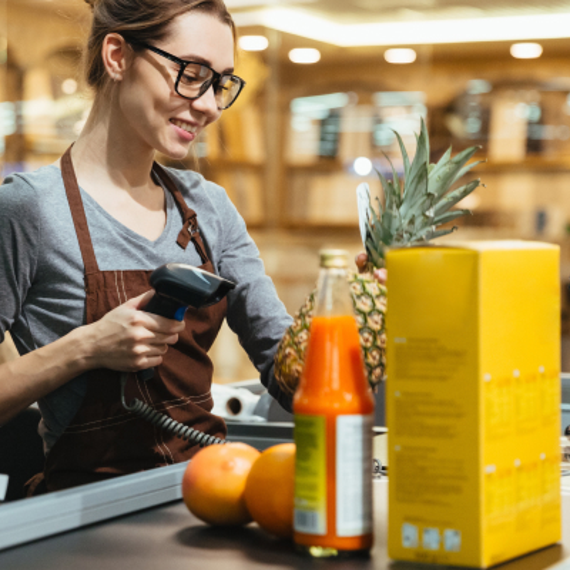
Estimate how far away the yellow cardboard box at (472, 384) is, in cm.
89.2
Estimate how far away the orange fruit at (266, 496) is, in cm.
98.9
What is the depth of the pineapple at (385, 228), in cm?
132.4
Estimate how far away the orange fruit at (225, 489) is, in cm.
104.8
